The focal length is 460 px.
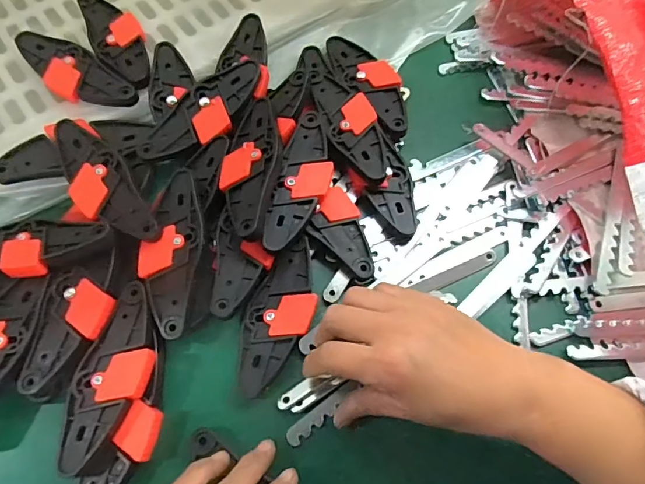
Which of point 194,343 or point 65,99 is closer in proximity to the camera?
point 194,343

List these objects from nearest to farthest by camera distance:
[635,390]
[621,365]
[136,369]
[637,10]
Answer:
[635,390] → [136,369] → [621,365] → [637,10]

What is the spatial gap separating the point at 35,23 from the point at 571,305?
538mm

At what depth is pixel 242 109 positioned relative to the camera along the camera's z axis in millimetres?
389

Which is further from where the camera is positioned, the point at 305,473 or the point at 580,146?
the point at 580,146

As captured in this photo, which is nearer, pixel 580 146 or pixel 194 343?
pixel 194 343

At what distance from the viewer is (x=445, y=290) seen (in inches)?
14.44

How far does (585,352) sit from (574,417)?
0.373 feet

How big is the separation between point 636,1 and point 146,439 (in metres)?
0.513

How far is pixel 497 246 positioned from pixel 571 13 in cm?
18.0

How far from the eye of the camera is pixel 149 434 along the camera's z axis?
30.4 cm

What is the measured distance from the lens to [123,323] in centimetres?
32.7

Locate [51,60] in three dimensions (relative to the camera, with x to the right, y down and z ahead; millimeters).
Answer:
(-237, -158, 401)

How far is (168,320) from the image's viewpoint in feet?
1.073

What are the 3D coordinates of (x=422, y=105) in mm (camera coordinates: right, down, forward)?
(95, -129, 434)

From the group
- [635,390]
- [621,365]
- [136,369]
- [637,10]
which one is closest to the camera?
[635,390]

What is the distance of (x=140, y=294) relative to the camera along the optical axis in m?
0.333

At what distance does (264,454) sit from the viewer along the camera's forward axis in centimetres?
30.1

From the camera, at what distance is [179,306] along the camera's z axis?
0.330 metres

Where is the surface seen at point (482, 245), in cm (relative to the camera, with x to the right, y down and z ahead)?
(13.3, 0.3, 38.0)

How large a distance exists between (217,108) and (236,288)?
0.156 metres

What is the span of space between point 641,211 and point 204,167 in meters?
0.322

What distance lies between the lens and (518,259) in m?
0.372
